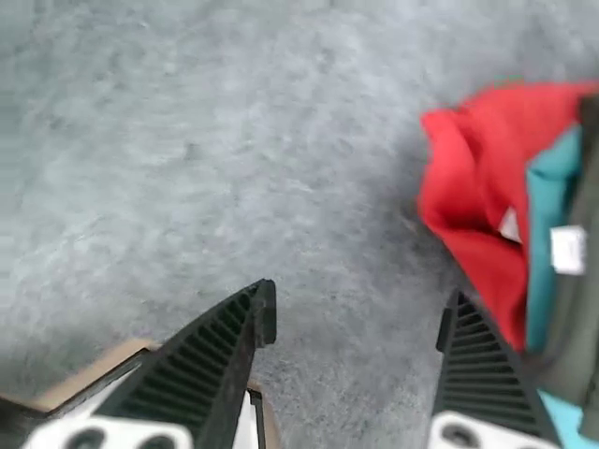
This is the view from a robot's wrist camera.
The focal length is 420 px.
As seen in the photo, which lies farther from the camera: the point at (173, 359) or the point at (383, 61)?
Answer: The point at (383, 61).
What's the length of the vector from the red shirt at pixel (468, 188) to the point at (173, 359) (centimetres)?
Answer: 14.6 cm.
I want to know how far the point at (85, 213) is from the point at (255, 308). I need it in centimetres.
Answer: 12.7 cm.
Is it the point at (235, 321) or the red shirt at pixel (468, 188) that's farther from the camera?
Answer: The red shirt at pixel (468, 188).
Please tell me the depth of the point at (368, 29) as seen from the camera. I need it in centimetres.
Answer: 20.8 cm.
